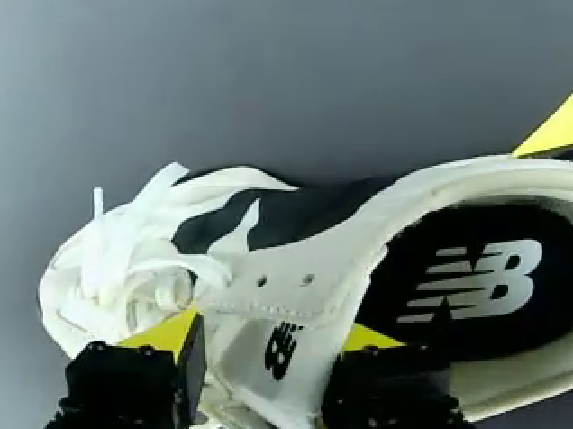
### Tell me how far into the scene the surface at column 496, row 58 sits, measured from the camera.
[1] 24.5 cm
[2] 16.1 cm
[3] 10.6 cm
[2]

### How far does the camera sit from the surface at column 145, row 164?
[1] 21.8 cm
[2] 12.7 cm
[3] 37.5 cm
[1]

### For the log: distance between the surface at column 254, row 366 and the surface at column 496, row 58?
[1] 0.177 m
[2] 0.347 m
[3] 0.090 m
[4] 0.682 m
[1]

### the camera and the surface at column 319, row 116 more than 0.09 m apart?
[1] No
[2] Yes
[2]

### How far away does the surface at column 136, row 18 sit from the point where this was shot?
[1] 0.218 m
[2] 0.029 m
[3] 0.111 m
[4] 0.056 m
[1]

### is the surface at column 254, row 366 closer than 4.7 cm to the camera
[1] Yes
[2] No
[2]

